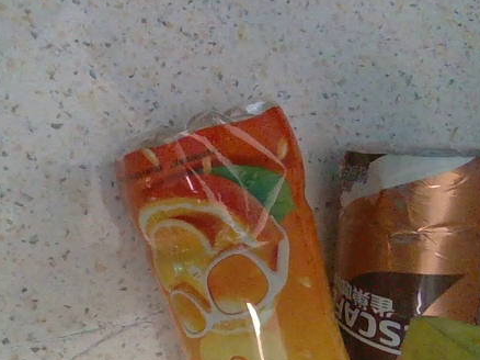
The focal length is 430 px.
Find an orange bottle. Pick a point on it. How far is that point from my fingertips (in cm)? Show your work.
Where the fingertips would meet: pixel (192, 336), depth ≈ 9.3 cm
Orange bottle: pixel (221, 213), depth ≈ 13.0 cm
Forward = object depth − fingertip depth = 13.0 − 9.3 = 3.7 cm
Right of the fingertips ≈ 1.0 cm
Down from the fingertips ≈ -2.4 cm
Straight-line distance = √(forward² + right² + down²) = √(3.7² + 1.0² + (-2.4)²) = 4.5 cm
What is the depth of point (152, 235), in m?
0.137
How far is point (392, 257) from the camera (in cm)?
15.8
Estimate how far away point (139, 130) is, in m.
0.179
